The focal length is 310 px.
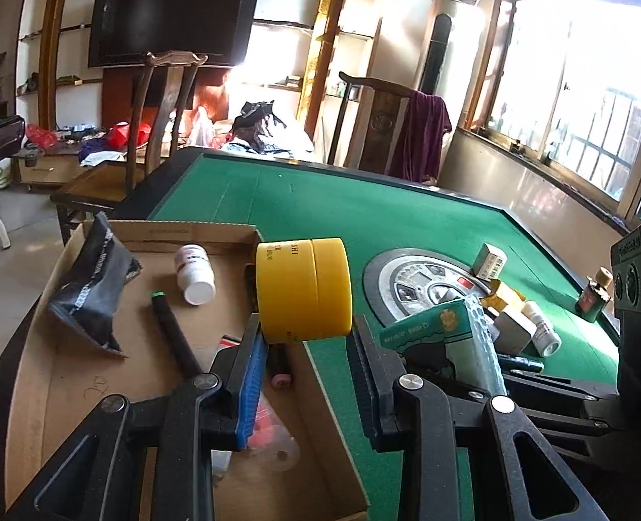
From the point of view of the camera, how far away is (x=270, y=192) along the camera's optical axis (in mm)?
523

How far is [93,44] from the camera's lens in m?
1.362

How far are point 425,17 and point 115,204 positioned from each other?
7.107 ft

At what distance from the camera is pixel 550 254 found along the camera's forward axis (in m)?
0.595

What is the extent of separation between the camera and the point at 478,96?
1753mm

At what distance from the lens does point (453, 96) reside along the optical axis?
1.710 metres

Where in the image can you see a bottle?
[194,274]

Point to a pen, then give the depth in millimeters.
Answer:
[175,334], 214 millimeters

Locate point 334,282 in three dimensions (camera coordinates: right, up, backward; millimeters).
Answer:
(5, -7, -102)

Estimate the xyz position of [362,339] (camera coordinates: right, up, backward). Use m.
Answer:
(0.014, -0.026, -0.100)

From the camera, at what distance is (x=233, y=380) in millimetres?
78

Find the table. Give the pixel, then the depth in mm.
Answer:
[334,212], 506 mm

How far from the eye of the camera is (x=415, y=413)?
0.069 meters

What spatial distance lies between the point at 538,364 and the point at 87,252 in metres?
0.455

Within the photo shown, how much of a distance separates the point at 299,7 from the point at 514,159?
1695 millimetres

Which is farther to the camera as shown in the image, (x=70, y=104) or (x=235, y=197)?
(x=70, y=104)

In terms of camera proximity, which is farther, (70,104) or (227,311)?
(70,104)

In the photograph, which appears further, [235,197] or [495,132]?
[495,132]

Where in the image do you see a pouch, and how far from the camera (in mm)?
[92, 283], 176 mm

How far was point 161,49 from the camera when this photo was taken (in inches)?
60.54

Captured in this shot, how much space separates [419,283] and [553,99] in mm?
1679

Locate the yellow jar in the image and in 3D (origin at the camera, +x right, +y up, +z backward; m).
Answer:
[305,289], at (-0.005, -0.009, -0.100)

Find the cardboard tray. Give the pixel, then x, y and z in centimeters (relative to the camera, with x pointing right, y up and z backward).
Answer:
(56,375), at (-19.1, -8.7, -15.5)
